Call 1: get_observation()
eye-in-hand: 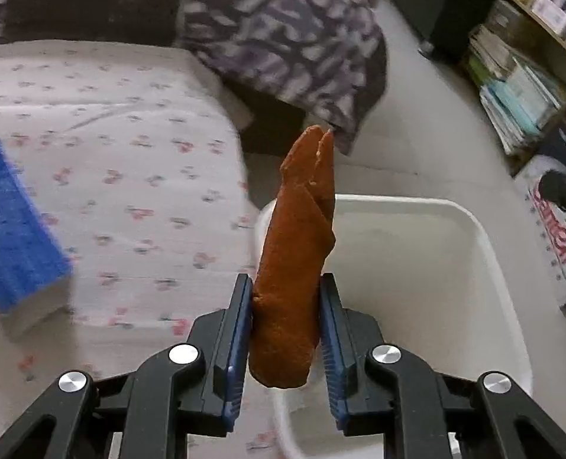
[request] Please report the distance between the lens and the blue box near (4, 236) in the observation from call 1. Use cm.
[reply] ~17.3 cm
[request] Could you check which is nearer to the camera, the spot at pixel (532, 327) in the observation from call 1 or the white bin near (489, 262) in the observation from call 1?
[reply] The white bin near (489, 262) in the observation from call 1
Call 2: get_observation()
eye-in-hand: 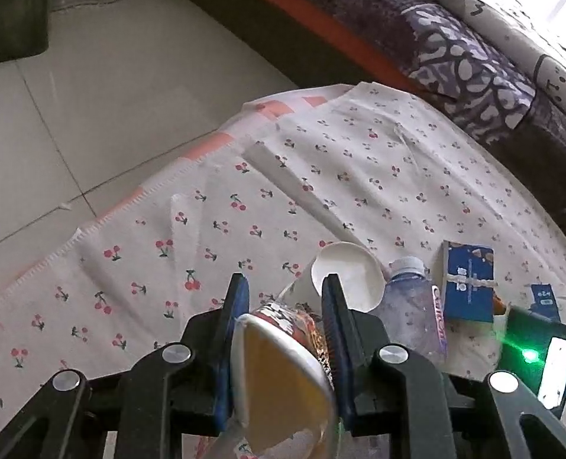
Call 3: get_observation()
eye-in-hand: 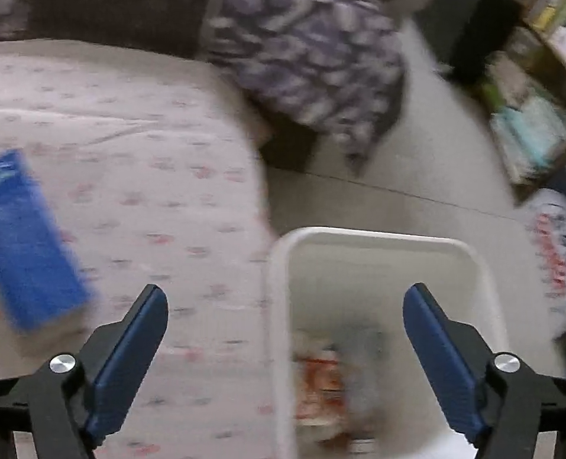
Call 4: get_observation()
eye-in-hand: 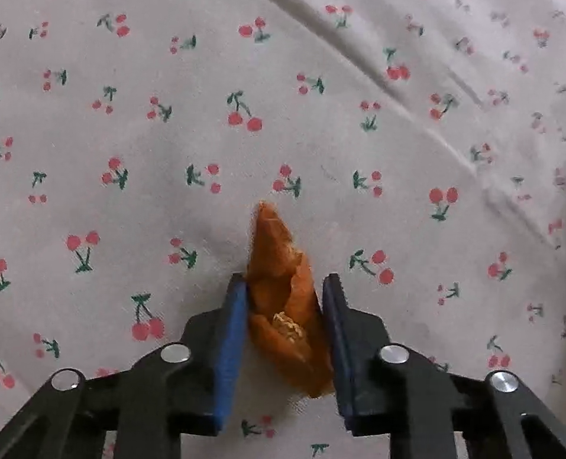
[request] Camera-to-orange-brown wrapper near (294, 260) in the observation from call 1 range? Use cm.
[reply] ~11.5 cm
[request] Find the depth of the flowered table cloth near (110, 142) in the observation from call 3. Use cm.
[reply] ~28.0 cm
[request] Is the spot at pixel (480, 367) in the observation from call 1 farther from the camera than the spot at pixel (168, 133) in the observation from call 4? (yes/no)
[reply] Yes
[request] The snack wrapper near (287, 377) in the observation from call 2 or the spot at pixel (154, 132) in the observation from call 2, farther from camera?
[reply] The spot at pixel (154, 132) in the observation from call 2
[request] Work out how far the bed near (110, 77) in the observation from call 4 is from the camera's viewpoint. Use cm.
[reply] ~12.5 cm
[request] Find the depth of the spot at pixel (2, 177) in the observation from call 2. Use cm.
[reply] ~50.9 cm
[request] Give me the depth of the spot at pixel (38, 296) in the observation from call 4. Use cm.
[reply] ~11.0 cm
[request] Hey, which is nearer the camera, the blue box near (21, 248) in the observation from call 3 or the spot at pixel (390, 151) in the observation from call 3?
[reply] The blue box near (21, 248) in the observation from call 3
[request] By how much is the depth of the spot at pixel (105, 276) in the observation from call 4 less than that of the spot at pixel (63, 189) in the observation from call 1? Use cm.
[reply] 12.4 cm
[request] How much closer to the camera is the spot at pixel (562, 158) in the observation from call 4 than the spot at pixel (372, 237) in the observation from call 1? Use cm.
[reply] 18.2 cm
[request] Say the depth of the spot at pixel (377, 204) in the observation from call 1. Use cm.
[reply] ~30.5 cm
